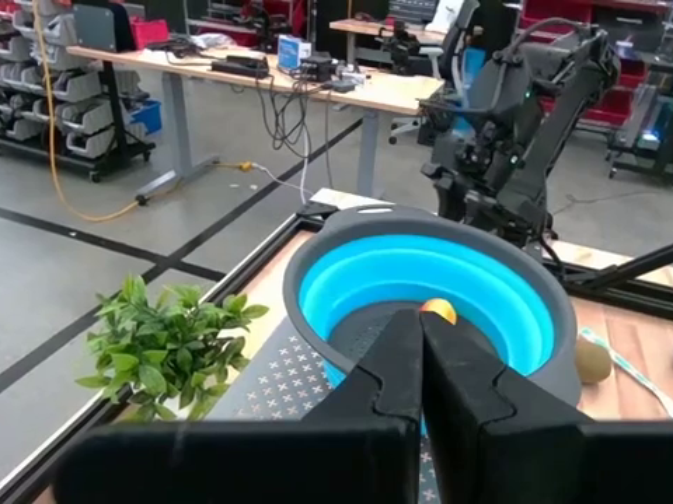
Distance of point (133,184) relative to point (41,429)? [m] 1.78
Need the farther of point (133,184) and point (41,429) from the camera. point (133,184)
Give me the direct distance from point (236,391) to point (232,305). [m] 0.14
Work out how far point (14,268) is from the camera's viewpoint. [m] 2.16
